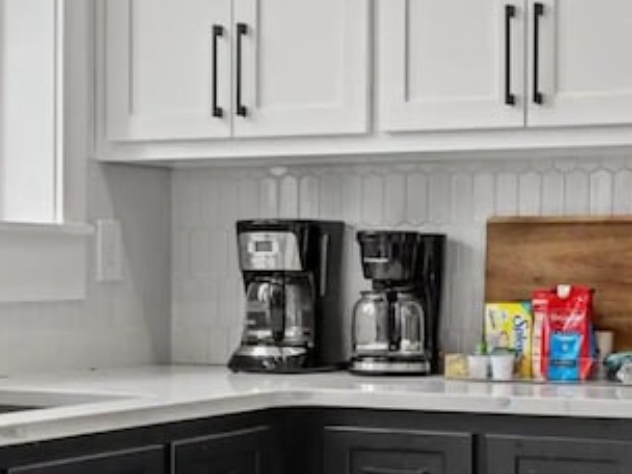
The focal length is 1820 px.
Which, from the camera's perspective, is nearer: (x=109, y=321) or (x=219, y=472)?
(x=219, y=472)

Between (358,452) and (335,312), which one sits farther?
(335,312)

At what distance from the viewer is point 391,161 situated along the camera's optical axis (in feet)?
13.8

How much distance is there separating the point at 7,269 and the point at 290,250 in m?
0.64

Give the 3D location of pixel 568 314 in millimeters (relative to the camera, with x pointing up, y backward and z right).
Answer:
(-165, -3869, 535)

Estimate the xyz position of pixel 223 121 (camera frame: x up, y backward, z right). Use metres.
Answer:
(0.25, -4.03, -0.20)

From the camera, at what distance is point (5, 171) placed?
13.5 feet

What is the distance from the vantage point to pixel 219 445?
338cm

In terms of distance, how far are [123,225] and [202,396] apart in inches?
39.5

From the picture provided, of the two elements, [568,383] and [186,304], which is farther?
[186,304]

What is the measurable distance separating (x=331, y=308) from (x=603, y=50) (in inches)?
38.9

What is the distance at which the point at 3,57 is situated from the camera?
4.13m

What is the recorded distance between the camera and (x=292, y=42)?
396cm

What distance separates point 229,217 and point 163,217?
17 cm

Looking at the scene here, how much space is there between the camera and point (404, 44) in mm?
3848

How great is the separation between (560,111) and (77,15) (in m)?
1.15

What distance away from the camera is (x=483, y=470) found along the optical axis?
11.3 feet

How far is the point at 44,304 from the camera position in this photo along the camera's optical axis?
4.03 meters

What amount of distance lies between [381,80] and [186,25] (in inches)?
19.7

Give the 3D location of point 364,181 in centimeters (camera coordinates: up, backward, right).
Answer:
(13, -427, 11)

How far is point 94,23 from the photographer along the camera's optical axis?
13.7ft
